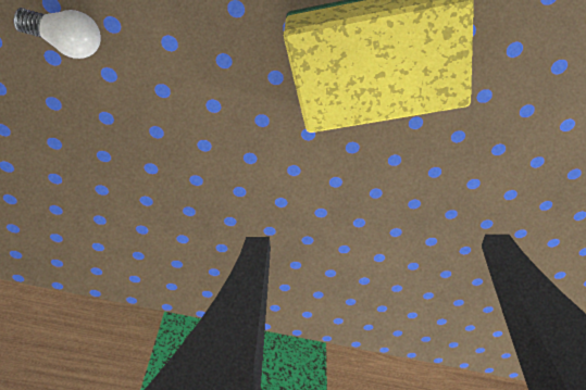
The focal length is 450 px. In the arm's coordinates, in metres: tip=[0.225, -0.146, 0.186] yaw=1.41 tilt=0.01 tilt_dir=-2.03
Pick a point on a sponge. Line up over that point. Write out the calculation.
Sponge: pixel (379, 59)
Going straight down, the gripper lands at: (353, 76)
Gap right in the picture ≈ 0.012 m
Gap up in the picture ≈ 0.009 m
Picture right, in the arm's axes = (cos(yaw), sin(yaw)) = (cos(1.41), sin(1.41)) = (0.160, 0.987)
Picture up, in the arm's axes = (-sin(yaw), cos(yaw)) = (-0.987, 0.160)
Move = gap right * picture right + gap up * picture up = 0.012 * (0.160, 0.987) + 0.009 * (-0.987, 0.160) = (-0.007, 0.013) m
Target = tip + move = (0.225, -0.146) + (-0.007, 0.013) = (0.218, -0.133) m
Distance to move = sqrt((-0.007)^2 + 0.013^2) = 0.015 m
Lined up before the move (within 0.02 m)? 0.015 < 0.02, so yes
